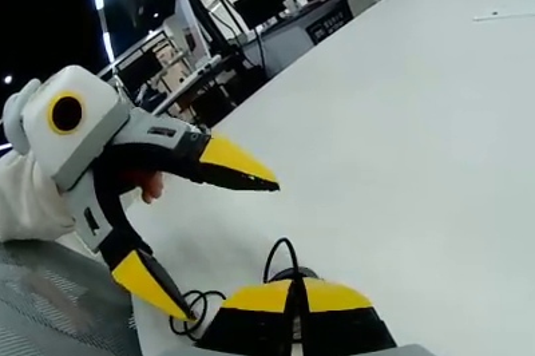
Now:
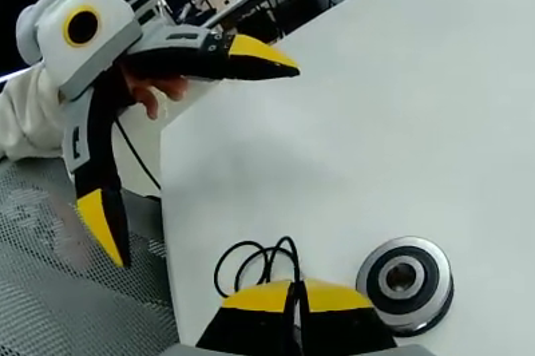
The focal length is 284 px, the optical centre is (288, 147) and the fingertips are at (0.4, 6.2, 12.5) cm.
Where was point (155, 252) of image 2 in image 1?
[129, 322]
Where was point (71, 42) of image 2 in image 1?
[57, 129]
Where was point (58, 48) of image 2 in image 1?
[45, 137]
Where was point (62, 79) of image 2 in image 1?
[53, 169]
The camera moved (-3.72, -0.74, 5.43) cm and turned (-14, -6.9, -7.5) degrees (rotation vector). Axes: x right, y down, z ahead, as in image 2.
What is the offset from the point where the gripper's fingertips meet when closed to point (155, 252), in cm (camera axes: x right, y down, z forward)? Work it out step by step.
Same point in image 1: (129, 322)
Lens distortion: too large to triangulate
Depth ≈ 25.0 cm
Right of the camera ≈ -13.3 cm
Down from the camera ≈ 10.6 cm
Offset = (right, down, depth) − fingertips = (-13.3, 10.6, 25.0) − (0.4, 6.2, 12.5) = (-13.7, 4.4, 12.5) cm
Is that point where the fingertips would close? no
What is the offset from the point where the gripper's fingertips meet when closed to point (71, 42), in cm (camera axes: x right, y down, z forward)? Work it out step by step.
Same point in image 1: (57, 129)
Lens distortion: too large to triangulate
Depth ≈ 13.7 cm
Right of the camera ≈ -14.2 cm
Down from the camera ≈ -6.9 cm
Offset = (right, down, depth) − fingertips = (-14.2, -6.9, 13.7) − (0.4, 6.2, 12.5) = (-14.6, -13.1, 1.2) cm
Is that point where the fingertips would close? no
